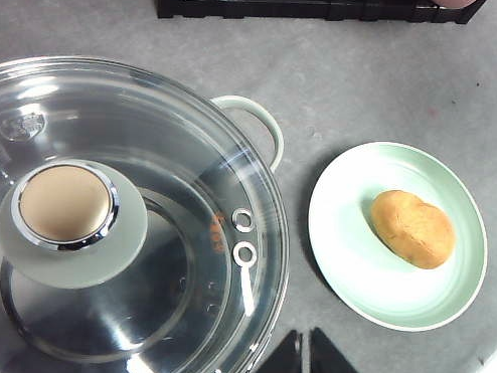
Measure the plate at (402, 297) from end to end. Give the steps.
Actual size ≈ 20.3 cm
Edges: (397, 144), (397, 329)
Apparent size = 329 - 144 = 185 px
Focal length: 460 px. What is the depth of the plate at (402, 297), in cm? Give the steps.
Distance = focal length × actual size / apparent size = 460 × 20.3 / 185 = 50.5 cm
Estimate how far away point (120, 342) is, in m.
0.36
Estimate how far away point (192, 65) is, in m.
0.49
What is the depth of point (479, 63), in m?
0.62
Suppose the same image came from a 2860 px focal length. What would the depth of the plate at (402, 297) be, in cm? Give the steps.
Distance = focal length × actual size / apparent size = 2860 × 20.3 / 185 = 313.8 cm
